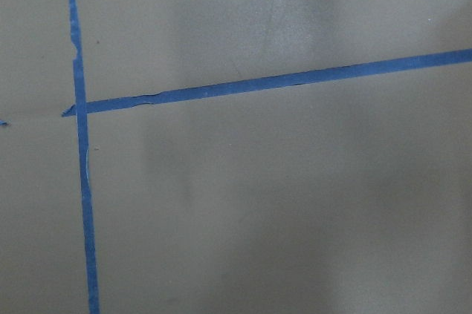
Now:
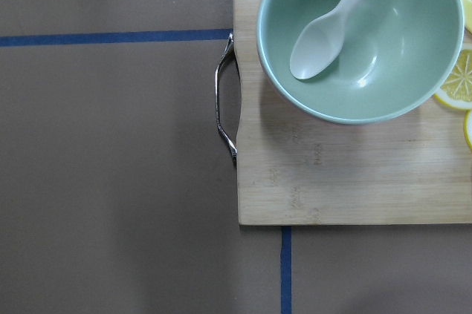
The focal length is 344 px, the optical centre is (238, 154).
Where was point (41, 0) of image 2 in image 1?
[256, 36]
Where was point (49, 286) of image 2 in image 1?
out of view
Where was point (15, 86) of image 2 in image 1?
[234, 141]
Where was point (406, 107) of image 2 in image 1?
out of view
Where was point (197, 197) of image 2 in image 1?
out of view
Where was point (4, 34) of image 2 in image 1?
[215, 81]
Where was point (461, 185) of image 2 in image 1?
out of view
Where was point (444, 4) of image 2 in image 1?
out of view
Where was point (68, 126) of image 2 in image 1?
[307, 183]
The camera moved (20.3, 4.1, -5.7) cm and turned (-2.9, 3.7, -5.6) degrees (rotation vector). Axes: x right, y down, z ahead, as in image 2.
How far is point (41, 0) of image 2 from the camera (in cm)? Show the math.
In image 1: (256, 36)
Lens distortion: small
Corrected for the turn = (256, 36) rotated by (2.9, -3.7, 5.6) degrees = (246, 18)
Shift in x = 246 - 41 = 205 px
Pixels from centre = 246 - 238 = 8 px
Depth = (focal length × move right - pixels from centre × move ahead) / shift = (344 × 20.3 - 8 × (-5.7)) / 205 = (6983.2 - (-45.6)) / 205 = 7028.8 / 205 = 34.3 cm
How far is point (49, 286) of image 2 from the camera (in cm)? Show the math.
In image 1: out of view, so can't triangulate
Depth ≈ 33.6 cm
